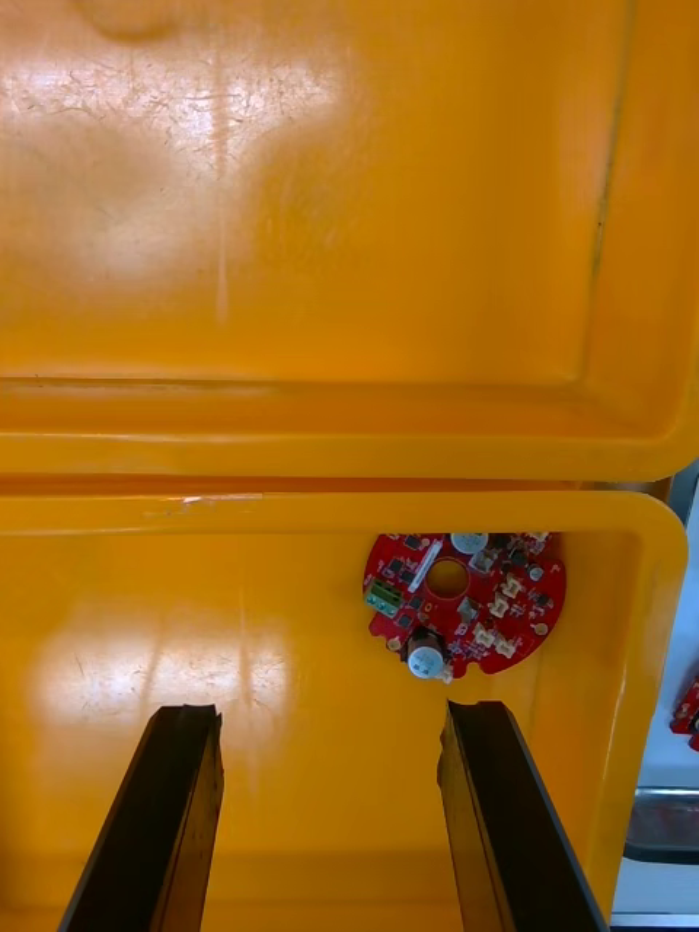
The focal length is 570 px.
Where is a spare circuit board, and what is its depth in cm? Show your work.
Location: (463, 599)
Endpoints: (370, 607), (562, 607)
Size in pixels = 562 - 370 = 192 px
Actual size ≈ 8.8 cm
Depth = focal length * actual size / size in pixels = 570 * 8.8 / 192 = 26.1 cm
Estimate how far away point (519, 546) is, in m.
0.256
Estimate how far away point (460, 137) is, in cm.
21.8
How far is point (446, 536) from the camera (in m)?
0.259
